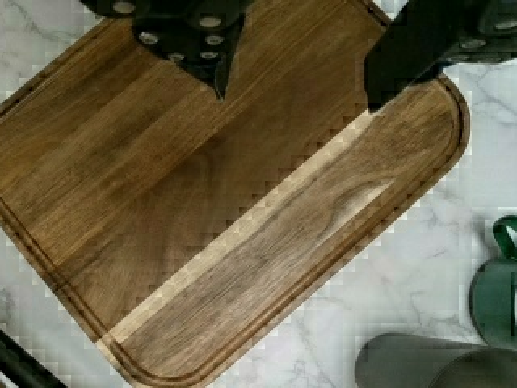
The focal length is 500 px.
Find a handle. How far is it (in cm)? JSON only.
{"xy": [511, 222], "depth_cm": 42.8}
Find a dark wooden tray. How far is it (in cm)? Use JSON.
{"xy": [128, 170], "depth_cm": 45.3}
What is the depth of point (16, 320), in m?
0.444
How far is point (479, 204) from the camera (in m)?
0.453
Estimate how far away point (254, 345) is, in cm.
43.1
